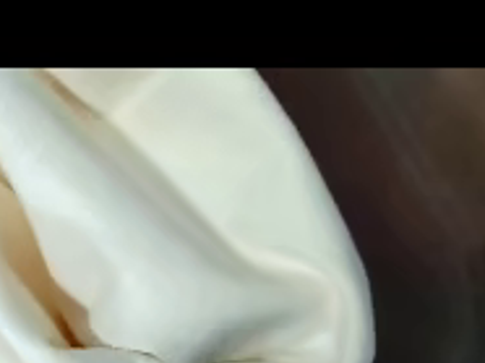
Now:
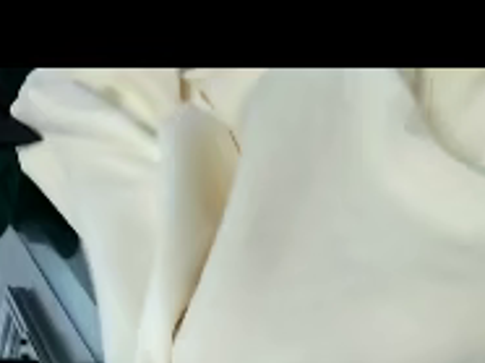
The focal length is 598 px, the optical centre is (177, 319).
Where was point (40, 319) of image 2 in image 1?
out of view
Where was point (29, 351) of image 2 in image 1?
out of view
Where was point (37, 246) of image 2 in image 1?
out of view
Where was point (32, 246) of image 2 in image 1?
out of view
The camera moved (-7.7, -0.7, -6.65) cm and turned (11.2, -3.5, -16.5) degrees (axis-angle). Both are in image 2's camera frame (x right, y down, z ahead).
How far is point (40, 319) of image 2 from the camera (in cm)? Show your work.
Match in image 1: out of view, so can't triangulate
Depth: about 73.9 cm
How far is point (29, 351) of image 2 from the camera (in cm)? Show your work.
Match in image 1: out of view, so can't triangulate
Depth: about 69.7 cm
